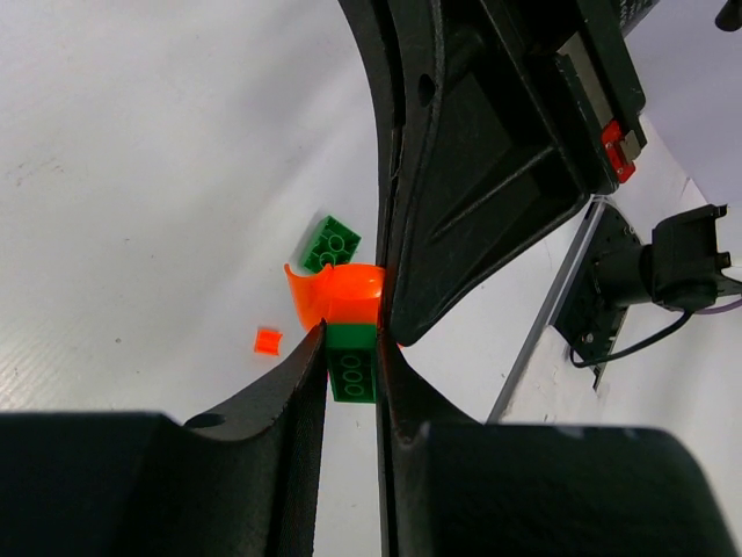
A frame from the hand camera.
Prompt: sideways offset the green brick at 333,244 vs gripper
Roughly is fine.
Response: Should be 1in left.

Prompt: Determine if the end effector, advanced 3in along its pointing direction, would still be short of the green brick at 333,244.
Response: Yes.

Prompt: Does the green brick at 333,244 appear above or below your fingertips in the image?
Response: In the image, the green brick at 333,244 is above the fingertips.

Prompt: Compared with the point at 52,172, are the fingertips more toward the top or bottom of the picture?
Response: The fingertips are nearer the bottom of the picture than the point at 52,172.

